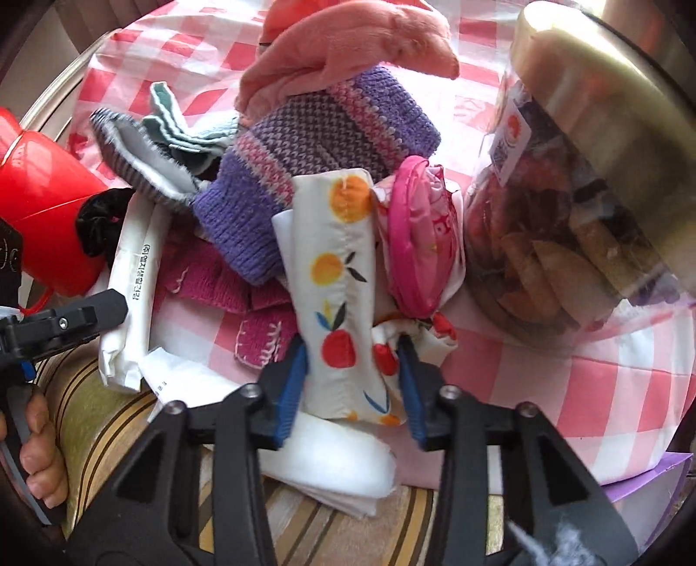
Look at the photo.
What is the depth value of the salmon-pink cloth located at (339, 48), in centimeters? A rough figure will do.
7 centimeters

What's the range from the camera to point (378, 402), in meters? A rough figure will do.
0.11 meters

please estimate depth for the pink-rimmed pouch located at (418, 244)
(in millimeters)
89 millimeters

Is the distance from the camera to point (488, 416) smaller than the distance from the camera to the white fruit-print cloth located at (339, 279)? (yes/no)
yes

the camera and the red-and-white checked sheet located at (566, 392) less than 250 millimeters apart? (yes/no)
yes

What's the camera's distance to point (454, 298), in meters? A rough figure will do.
0.14 meters

